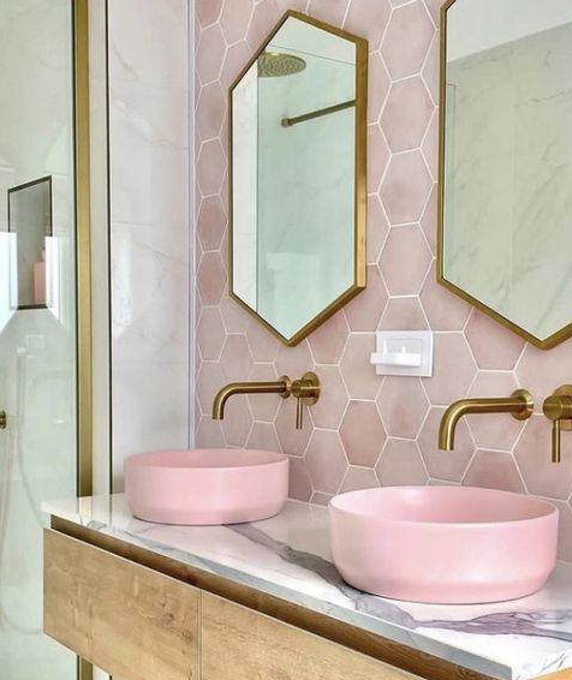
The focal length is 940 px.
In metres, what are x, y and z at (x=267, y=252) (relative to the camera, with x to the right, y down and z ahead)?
(-0.05, -0.22, 2.44)

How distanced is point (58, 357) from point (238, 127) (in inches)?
32.0

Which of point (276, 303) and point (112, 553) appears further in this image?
point (276, 303)

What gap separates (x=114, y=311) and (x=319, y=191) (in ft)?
2.32

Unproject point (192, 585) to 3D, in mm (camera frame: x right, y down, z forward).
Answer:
(-177, 466, 1751)

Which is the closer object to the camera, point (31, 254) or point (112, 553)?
point (112, 553)

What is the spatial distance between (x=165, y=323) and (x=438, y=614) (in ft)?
5.06

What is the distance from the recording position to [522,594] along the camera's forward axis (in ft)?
4.65

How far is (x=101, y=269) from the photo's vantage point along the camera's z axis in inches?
104

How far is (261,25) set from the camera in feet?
8.18

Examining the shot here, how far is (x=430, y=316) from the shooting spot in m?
1.97

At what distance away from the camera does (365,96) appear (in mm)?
2134

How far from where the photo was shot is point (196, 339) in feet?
8.98

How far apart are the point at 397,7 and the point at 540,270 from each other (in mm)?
707

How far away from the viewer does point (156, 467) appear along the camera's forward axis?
200 centimetres

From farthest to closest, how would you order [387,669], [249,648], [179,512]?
[179,512], [249,648], [387,669]

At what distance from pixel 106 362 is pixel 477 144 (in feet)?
4.07

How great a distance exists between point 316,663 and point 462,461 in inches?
24.1

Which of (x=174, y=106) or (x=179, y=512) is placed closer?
(x=179, y=512)

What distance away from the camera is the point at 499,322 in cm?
180

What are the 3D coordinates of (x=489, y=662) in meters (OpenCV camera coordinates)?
(0.25, 0.40, 1.15)

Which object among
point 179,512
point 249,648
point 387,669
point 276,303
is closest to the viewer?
point 387,669

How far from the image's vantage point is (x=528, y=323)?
1.75 m
